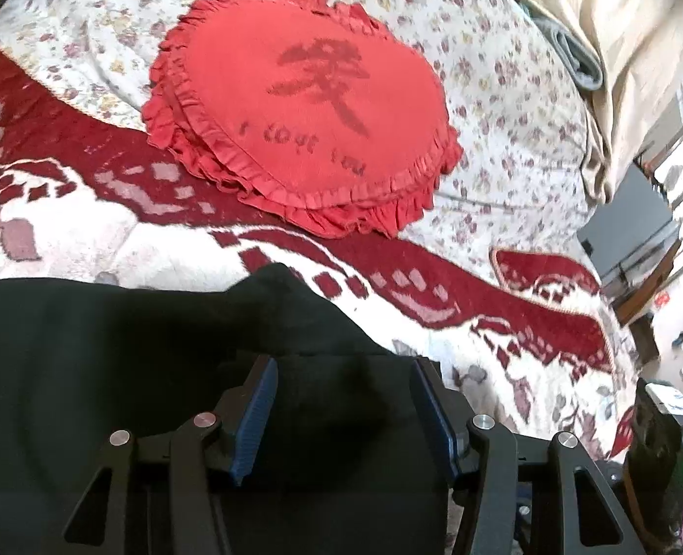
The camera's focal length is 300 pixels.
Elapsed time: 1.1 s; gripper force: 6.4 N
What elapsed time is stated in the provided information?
The stated elapsed time is 1.1 s.
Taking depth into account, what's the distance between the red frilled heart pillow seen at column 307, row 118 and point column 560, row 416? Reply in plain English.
The distance is about 0.508 m.
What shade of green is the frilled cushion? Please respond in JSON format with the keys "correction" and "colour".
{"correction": "The frilled cushion is not green.", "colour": "red"}
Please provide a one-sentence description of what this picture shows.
The picture shows a black gripper positioned above dark fabric, with a red frilled cushion resting nearby on floral and red-and-white patterned bedding.
